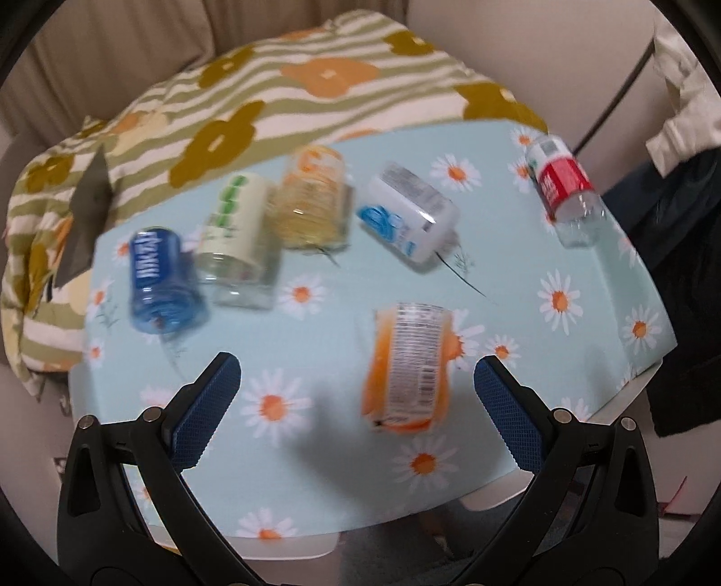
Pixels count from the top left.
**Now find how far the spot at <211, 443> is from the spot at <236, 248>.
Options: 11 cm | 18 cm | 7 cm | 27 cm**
18 cm

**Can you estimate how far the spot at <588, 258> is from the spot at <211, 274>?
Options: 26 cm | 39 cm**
39 cm

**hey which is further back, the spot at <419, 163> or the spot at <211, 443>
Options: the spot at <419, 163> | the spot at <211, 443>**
the spot at <419, 163>

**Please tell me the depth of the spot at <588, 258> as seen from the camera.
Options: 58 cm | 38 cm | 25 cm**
25 cm

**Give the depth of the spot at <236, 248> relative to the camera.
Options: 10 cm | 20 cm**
20 cm

